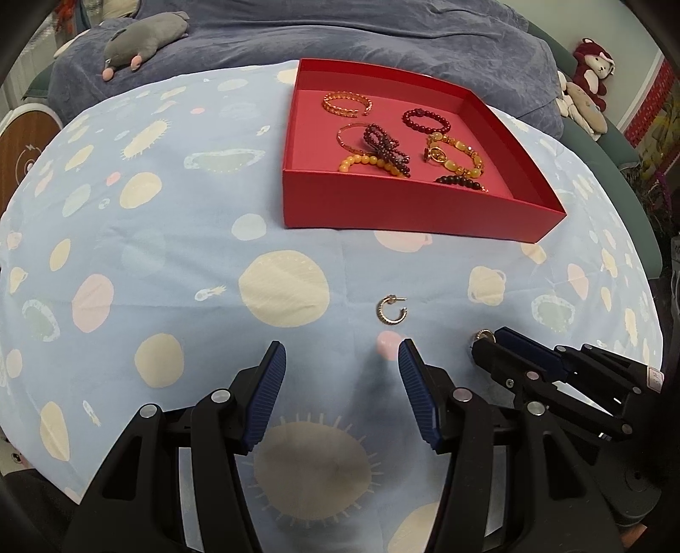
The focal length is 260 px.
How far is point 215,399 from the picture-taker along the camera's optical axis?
7.3cm

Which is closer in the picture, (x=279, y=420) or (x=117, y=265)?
(x=279, y=420)

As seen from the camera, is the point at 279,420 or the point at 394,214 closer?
the point at 279,420

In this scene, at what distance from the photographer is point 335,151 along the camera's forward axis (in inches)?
8.56

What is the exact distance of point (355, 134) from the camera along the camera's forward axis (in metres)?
0.237

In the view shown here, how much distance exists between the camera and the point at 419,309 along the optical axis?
16.0cm

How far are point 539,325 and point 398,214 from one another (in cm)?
15.0

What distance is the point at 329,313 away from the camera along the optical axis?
0.493 feet

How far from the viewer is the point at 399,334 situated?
0.493 feet

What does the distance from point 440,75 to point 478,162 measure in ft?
2.347

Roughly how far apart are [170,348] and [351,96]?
329 mm

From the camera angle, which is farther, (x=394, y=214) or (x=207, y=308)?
(x=394, y=214)

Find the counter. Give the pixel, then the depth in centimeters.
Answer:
(170, 238), 15.6 centimeters

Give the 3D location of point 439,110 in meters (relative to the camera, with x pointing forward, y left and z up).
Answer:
(0.305, -0.143, 0.241)

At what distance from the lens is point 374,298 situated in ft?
0.520

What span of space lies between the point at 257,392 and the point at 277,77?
40.1 cm

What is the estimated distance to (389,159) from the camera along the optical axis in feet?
0.666

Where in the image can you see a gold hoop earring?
(391,311)

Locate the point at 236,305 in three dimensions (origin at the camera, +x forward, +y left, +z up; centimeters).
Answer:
(14.4, 6.0, -1.7)
